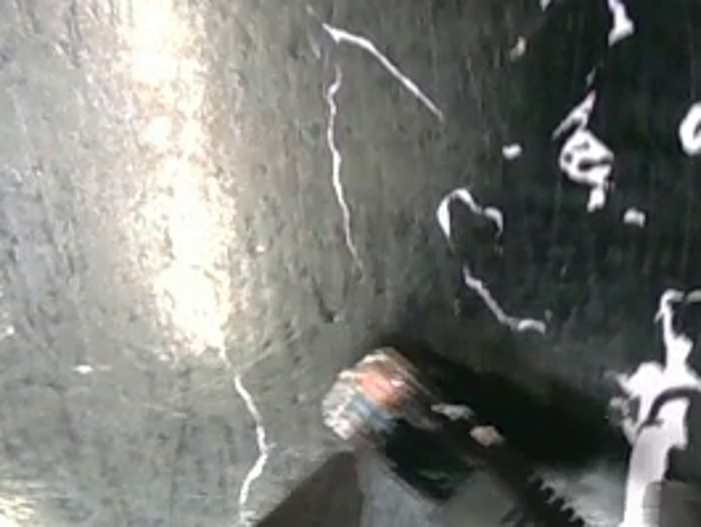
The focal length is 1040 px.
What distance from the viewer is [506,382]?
0.475ft

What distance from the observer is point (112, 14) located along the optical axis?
13.4 centimetres

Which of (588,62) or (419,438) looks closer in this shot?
(588,62)

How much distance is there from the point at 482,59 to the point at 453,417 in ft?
0.166

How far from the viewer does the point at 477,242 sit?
136mm

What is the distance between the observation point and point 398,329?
0.475 ft

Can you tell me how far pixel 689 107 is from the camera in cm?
12.2

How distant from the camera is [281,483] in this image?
0.532 feet

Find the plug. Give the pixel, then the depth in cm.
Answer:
(384, 414), 14.6 cm

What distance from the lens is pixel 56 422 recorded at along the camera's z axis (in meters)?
0.166

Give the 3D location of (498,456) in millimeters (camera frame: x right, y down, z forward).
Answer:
(21, 28, 146)

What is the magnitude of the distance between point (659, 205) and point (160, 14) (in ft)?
0.213

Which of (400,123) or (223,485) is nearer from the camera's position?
(400,123)

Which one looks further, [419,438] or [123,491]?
[123,491]

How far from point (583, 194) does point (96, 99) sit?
0.205 feet

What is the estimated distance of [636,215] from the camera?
5.08 inches

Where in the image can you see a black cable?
(527, 525)

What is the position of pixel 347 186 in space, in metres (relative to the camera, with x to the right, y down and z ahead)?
(0.000, -0.010, 0.137)

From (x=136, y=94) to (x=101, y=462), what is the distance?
0.061m
